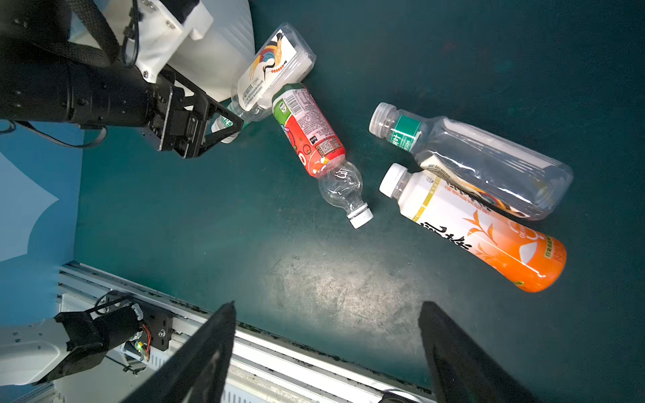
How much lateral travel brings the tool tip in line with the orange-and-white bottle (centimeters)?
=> right 16.5 centimetres
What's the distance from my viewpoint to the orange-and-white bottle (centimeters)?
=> 23.7 centimetres
